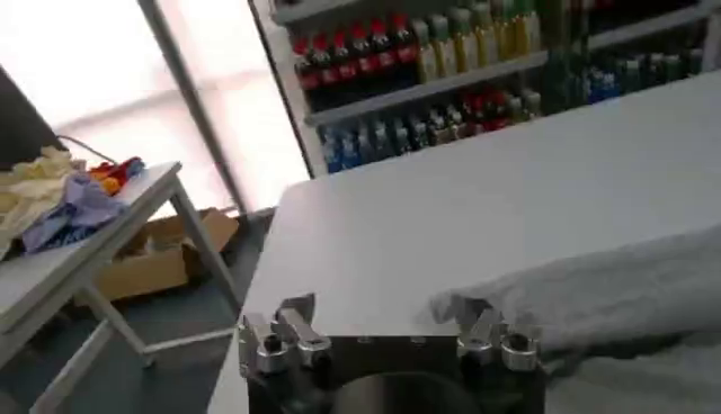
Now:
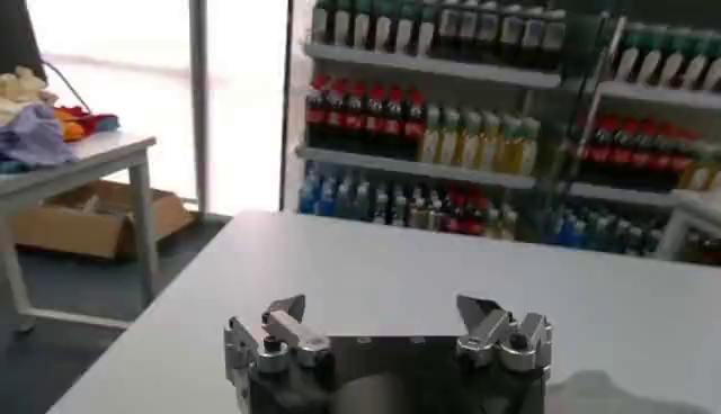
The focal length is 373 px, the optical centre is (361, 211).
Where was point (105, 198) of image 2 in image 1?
[159, 236]
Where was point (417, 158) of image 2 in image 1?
[421, 79]
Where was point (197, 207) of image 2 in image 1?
[238, 211]
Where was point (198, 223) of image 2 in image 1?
[245, 225]
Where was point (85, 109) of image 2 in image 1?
[110, 163]
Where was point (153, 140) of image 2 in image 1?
[178, 165]
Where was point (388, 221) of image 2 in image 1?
[414, 150]
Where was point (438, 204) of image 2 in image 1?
[458, 116]
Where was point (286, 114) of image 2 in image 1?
[282, 91]
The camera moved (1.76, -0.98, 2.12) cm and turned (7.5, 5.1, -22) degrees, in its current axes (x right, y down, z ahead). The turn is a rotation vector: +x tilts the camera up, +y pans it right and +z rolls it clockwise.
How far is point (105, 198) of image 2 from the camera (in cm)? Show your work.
In image 1: (159, 236)
Lens distortion: small
With the camera's turn undone = (159, 236) rotated by (-7.5, -5.1, 22) degrees = (110, 198)
Shift in x = 110 - 105 = 5 px, too small to triangulate
Depth ≈ 206.1 cm
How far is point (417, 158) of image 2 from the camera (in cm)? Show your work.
In image 1: (421, 79)
Lens distortion: small
With the camera's turn undone = (421, 79) rotated by (-7.5, -5.1, 22) degrees = (421, 156)
Shift in x = 421 - 417 = 4 px, too small to triangulate
Depth ≈ 138.2 cm
